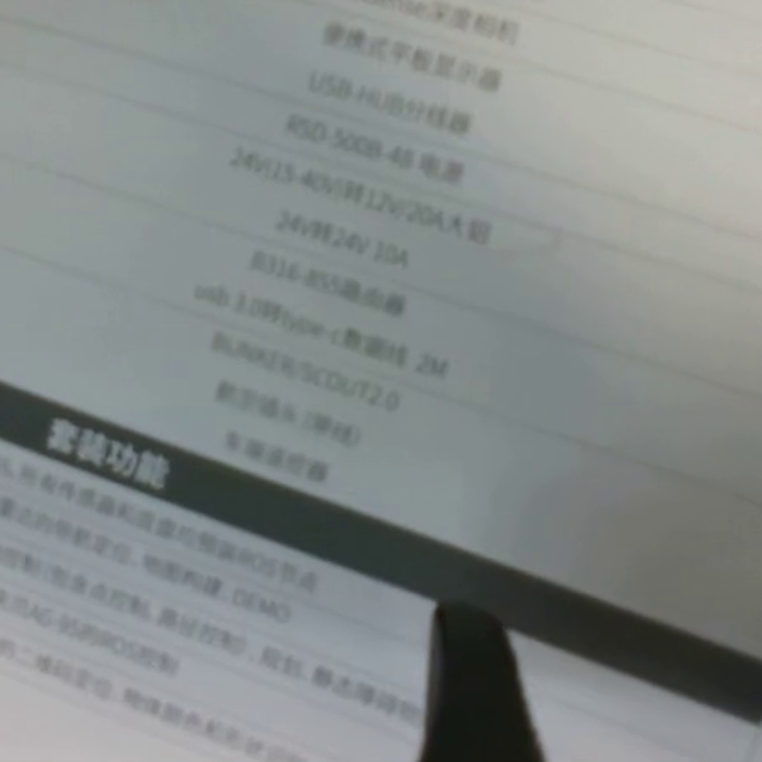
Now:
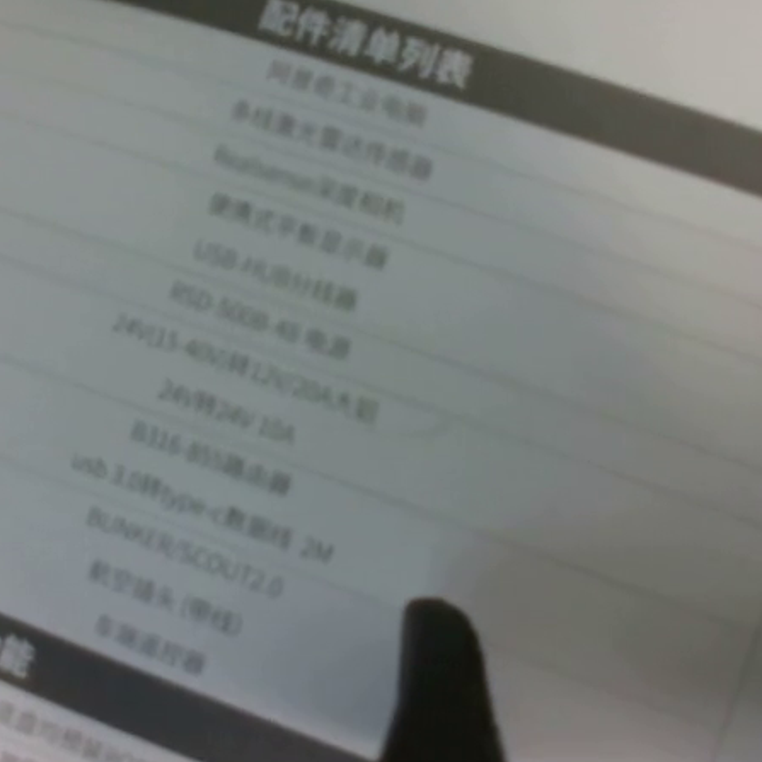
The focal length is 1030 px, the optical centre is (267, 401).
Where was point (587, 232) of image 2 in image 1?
out of view
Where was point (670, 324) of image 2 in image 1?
out of view
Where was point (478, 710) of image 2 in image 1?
on the gripper
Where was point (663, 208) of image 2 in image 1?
out of view
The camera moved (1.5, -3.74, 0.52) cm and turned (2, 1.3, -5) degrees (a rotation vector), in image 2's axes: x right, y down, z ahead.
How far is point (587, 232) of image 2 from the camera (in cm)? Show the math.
In image 1: out of view, so can't triangulate
Depth ≈ 13.9 cm
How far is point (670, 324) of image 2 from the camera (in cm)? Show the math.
In image 1: out of view, so can't triangulate
Depth ≈ 13.6 cm
